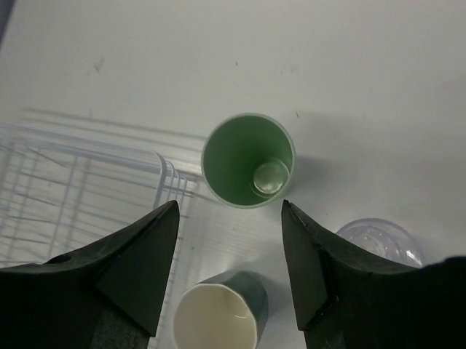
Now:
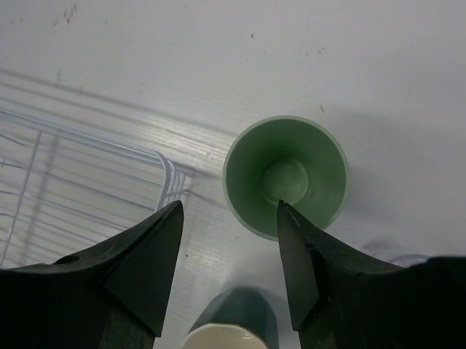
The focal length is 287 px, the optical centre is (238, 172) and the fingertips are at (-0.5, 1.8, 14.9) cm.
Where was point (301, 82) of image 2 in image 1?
[278, 95]
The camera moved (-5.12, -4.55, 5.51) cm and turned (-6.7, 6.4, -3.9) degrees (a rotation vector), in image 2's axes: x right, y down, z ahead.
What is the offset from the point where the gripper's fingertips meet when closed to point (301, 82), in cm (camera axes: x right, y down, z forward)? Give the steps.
Same point in image 1: (278, 95)
Lens distortion: small
Corrected for the turn = (278, 95) rotated by (6.7, -6.4, 3.9) degrees = (253, 61)
Parallax in x = 253 - 301 = -48 px
Pixels from centre = 253 - 238 = 15 px
Depth = (focal length * move right - pixels from centre * move ahead) / parallax = (287 * (-5.12) - 15 * 5.51) / (-48) = (-1469.44 - 82.65) / (-48) = -1552.09 / (-48) = 32.3 cm
Right of the camera = (x - centre x) * depth / focal length = (301 - 238) * 32.3 / 287 = 7.1 cm
Down from the camera = (y - centre y) * depth / focal length = (82 - 172) * 32.3 / 287 = -10.1 cm
From the fingertips = (right, down, depth) - fingertips = (7.1, -10.1, 32.3) - (-0.5, 1.8, 14.9) = (7.6, -11.9, 17.4) cm
Would closing now pinch that exact spot? no
